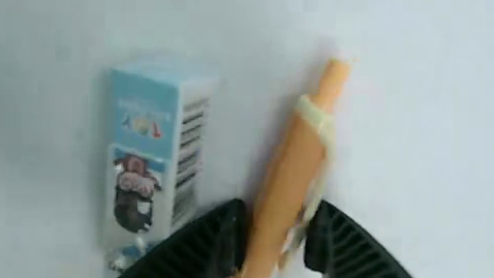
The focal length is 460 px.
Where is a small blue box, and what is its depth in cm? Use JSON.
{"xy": [150, 155], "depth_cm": 11.8}
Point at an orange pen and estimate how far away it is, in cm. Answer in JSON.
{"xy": [286, 183], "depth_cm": 12.6}
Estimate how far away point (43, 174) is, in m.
0.14
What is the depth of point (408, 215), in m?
0.14
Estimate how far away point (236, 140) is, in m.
0.13
